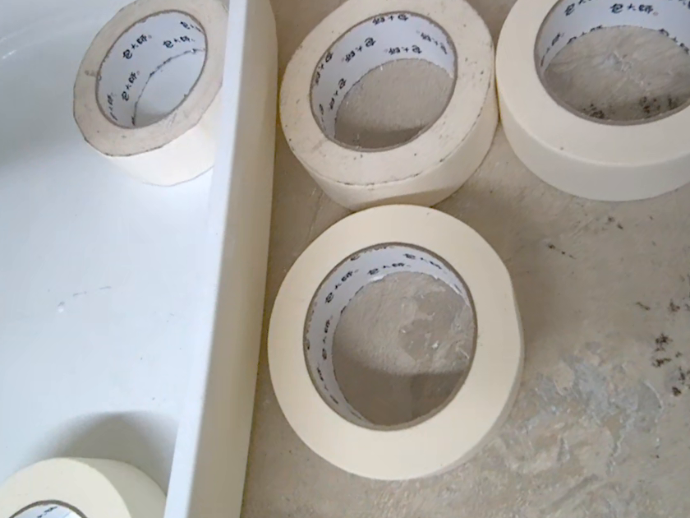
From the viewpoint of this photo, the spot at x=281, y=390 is 25.7 centimetres away.
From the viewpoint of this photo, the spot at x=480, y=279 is 24.5 centimetres away.
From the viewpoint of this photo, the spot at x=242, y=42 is 25.7 centimetres away.
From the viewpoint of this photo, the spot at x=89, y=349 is 33.5 centimetres away.
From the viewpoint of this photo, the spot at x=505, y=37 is 28.1 centimetres away.
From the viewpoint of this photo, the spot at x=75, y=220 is 37.2 centimetres away.
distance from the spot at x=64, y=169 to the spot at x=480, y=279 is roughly 30.4 centimetres
